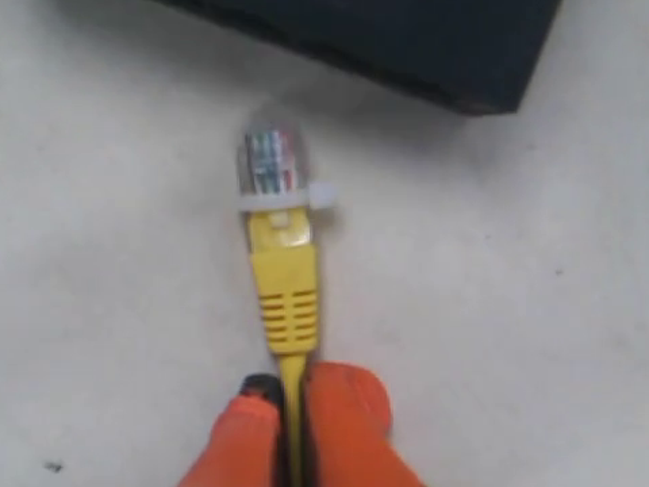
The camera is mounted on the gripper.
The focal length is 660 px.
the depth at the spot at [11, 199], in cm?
11.5 cm
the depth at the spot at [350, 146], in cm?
11.8 cm
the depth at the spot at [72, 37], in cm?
11.2 cm
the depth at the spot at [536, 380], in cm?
12.6 cm
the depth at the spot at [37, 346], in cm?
11.9 cm
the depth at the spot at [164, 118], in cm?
11.5 cm
